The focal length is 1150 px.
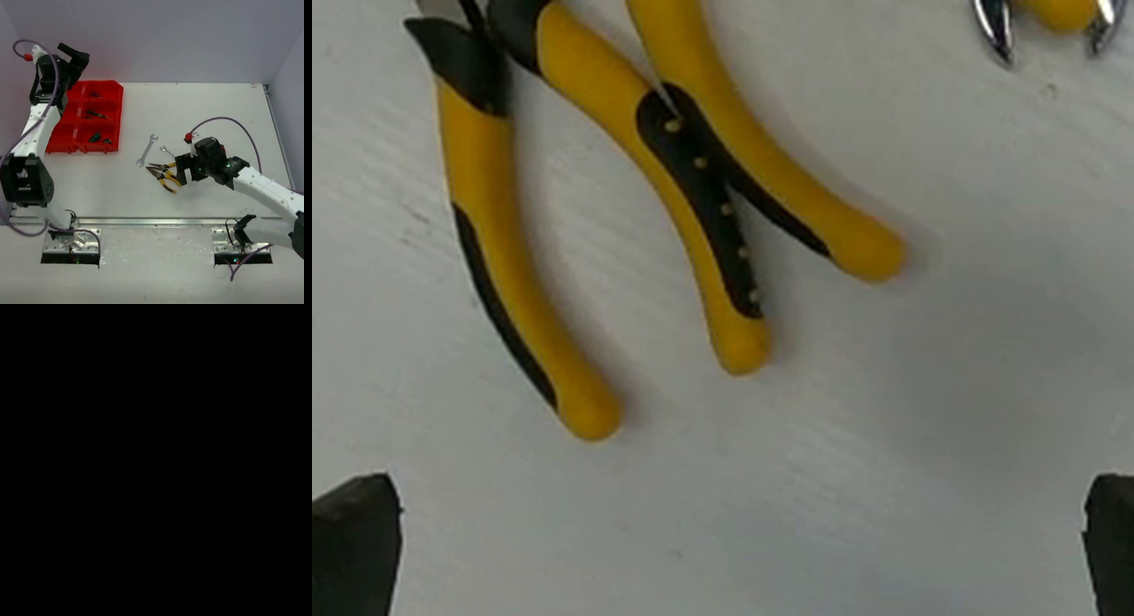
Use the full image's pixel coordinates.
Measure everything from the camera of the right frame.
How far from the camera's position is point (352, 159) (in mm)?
258

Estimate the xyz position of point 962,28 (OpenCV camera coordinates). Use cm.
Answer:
(4.7, -5.5, 22.5)

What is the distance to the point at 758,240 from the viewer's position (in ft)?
0.786

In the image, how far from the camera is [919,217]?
232 mm

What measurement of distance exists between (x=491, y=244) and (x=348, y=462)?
0.071 metres

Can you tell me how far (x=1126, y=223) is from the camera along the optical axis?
22.3cm

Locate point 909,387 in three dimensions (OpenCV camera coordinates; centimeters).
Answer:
(3.9, 1.6, 23.8)

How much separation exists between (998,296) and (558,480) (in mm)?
105

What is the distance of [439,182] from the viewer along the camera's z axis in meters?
0.255

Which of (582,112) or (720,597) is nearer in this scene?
(582,112)

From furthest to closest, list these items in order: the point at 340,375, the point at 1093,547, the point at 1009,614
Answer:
the point at 340,375
the point at 1009,614
the point at 1093,547

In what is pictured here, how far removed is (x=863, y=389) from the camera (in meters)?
0.240

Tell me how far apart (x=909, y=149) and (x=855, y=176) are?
0.040ft

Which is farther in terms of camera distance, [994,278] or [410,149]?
[410,149]

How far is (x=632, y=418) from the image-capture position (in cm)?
25.3

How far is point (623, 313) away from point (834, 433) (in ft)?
0.170

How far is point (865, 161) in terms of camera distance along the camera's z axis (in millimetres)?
233
